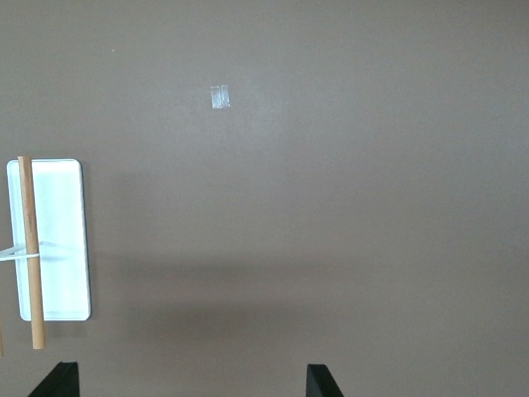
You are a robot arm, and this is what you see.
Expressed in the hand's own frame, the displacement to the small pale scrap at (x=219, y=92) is 0.010m to the right, 0.214m up and 0.392m forward.
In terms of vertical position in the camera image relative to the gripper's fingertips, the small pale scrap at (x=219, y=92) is further up.
